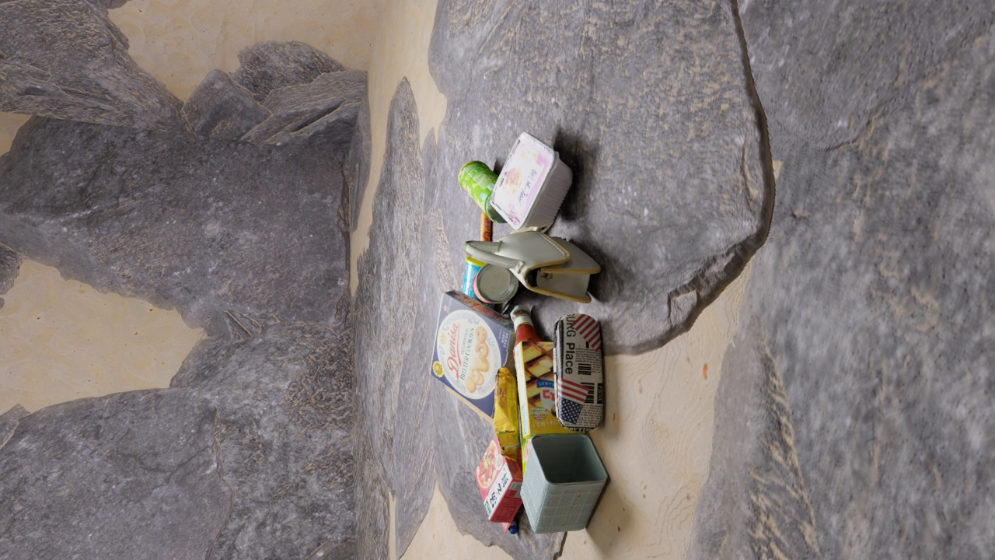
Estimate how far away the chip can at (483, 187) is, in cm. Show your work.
Opposite edges: (459, 170), (506, 222)
Actual size across the line of sight ~ 13.6 cm
Size in the image = sqrt((506 - 459)**2 + (222 - 170)**2) = 70 px
Focal length ~ 710 px
Depth = focal length * actual size / size in the image = 710 * 13.6 / 70 = 137.9 cm
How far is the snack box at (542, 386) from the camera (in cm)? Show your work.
Opposite edges: (533, 341), (548, 434)
Actual size across the line of sight ~ 13.7 cm
Size in the image = sqrt((548 - 533)**2 + (434 - 341)**2) = 94 px
Depth = focal length * actual size / size in the image = 710 * 13.7 / 94 = 103.5 cm
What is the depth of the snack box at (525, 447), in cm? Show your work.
Opposite edges: (523, 414), (522, 473)
Actual size across the line of sight ~ 9.2 cm
Size in the image = sqrt((523 - 522)**2 + (473 - 414)**2) = 59 px
Depth = focal length * actual size / size in the image = 710 * 9.2 / 59 = 110.7 cm
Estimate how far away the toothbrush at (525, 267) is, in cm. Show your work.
Opposite edges: (491, 261), (567, 261)
Actual size across the line of sight ~ 12.5 cm
Size in the image = 567 - 491 = 76 px
Depth = focal length * actual size / size in the image = 710 * 12.5 / 76 = 116.8 cm
